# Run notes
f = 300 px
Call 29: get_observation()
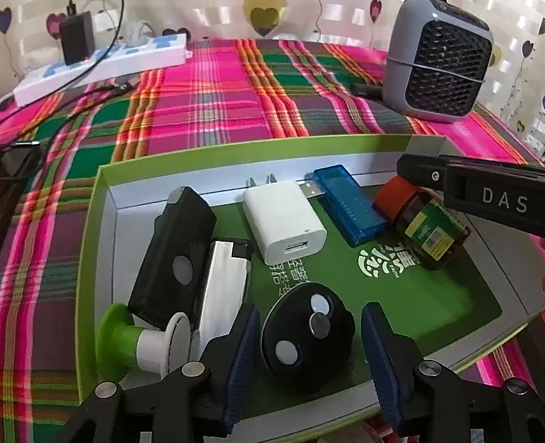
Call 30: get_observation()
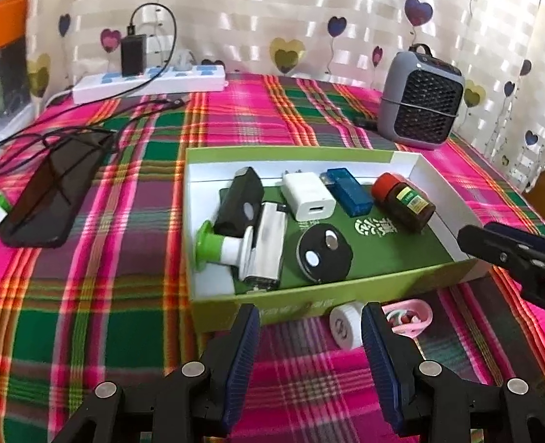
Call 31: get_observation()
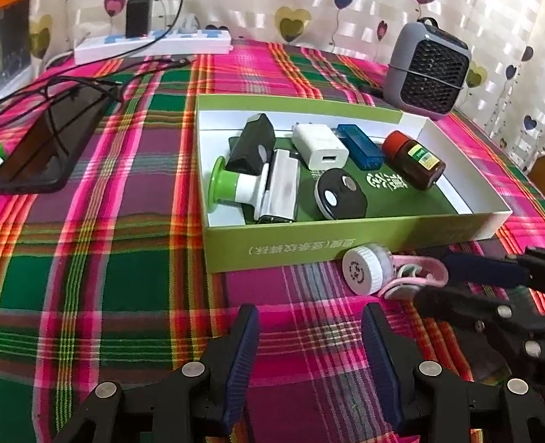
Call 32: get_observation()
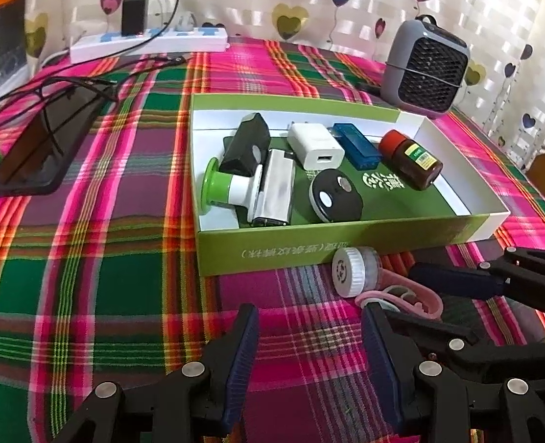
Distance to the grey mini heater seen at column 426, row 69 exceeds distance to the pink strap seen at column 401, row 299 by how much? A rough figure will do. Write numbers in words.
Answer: one hundred seventy-one millimetres
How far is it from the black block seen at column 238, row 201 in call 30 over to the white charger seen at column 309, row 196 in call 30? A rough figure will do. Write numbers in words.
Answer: fifty-nine millimetres
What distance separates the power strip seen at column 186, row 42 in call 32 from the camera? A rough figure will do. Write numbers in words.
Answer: three hundred eighty-three millimetres
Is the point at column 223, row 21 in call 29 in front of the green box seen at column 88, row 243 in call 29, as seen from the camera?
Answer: no
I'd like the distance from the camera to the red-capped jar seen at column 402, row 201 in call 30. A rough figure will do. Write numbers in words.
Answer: two hundred thirty-eight millimetres
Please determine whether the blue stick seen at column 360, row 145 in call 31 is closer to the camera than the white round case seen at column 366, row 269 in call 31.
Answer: no
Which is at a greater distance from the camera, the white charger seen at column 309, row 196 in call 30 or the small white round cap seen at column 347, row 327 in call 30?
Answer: the white charger
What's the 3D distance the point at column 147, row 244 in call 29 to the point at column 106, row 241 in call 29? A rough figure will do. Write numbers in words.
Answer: twenty-four millimetres
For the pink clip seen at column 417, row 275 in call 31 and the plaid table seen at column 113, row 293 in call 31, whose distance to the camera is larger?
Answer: the pink clip
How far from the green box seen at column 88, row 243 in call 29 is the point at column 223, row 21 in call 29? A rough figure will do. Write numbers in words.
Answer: four hundred seventeen millimetres
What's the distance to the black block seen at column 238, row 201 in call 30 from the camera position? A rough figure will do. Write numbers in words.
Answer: two hundred three millimetres
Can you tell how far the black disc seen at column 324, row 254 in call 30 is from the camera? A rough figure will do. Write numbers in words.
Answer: one hundred ninety-three millimetres
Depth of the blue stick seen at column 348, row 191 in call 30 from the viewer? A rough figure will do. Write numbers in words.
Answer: two hundred fifty-five millimetres
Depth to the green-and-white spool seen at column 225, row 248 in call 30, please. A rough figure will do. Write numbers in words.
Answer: one hundred seventy-eight millimetres
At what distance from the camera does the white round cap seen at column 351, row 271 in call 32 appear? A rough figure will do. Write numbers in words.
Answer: one hundred forty-eight millimetres
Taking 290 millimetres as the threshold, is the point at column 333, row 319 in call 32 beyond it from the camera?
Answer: no
